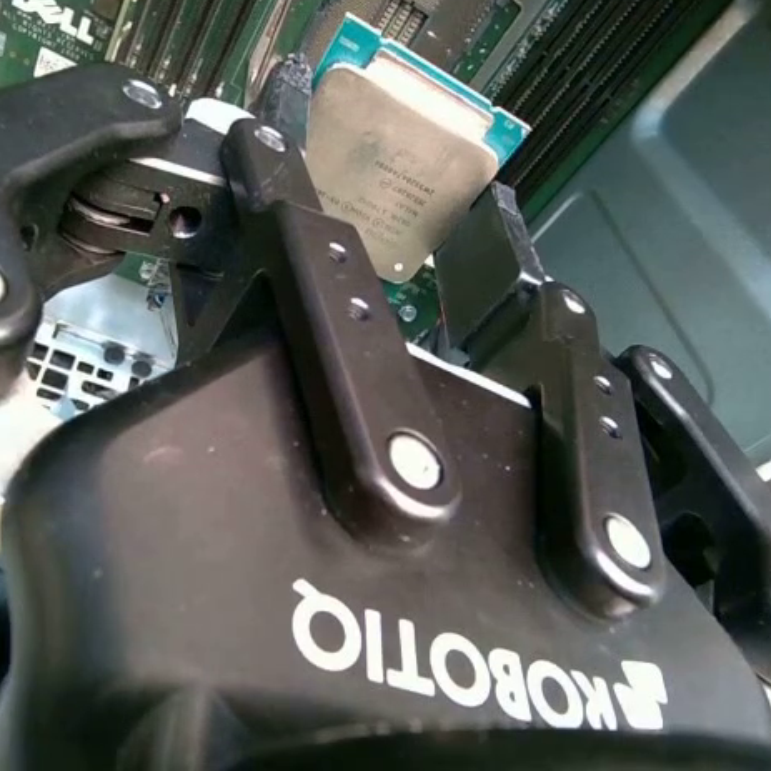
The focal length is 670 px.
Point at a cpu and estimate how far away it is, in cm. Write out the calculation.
Position in the image: (413, 130)
Opposite edges: (309, 108), (466, 208)
Span in the image = √((466 − 309)² + (208 − 108)²) = 186 px
Physical span ≈ 3.8 cm
Distance = focal length × physical span ÷ span in the image = 670 × 3.8 ÷ 186 = 13.7 cm
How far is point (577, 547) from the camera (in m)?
0.066
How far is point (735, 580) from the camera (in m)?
0.086
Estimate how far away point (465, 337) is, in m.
0.124
